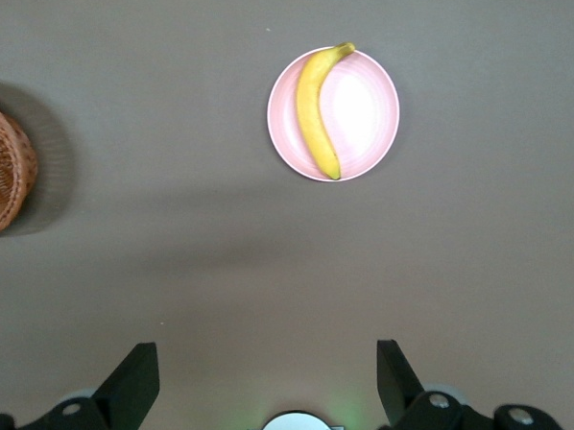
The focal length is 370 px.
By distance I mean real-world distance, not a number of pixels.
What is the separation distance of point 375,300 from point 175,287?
13.80 inches

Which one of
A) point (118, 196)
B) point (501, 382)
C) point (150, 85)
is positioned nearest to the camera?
point (150, 85)

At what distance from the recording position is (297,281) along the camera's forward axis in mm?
640

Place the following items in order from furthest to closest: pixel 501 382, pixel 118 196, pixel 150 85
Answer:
pixel 501 382, pixel 118 196, pixel 150 85

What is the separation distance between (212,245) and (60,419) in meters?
0.535

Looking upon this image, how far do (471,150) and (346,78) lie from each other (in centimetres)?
22.7

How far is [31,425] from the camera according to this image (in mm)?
106

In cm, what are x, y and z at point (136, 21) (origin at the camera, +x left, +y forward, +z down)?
(22.5, 55.1, -28.9)

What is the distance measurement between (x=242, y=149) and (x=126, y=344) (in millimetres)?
419

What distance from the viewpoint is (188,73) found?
56.6 centimetres

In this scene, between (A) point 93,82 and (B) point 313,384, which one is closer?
(A) point 93,82

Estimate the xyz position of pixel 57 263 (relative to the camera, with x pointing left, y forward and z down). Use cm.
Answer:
(40.2, 65.0, 8.5)

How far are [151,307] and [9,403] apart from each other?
14.23 inches

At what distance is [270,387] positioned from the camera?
0.693 m

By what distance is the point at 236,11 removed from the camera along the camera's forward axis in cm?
54.3

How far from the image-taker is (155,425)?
72.3cm

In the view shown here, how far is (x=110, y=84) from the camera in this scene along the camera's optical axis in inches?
22.64

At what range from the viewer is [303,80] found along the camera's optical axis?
0.526 m

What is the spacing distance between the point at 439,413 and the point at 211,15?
0.587 meters

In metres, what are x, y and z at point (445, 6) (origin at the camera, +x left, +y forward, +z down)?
(-0.231, 0.529, -0.303)

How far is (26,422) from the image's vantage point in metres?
0.731

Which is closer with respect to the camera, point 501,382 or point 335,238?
point 335,238

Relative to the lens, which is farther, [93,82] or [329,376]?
[329,376]
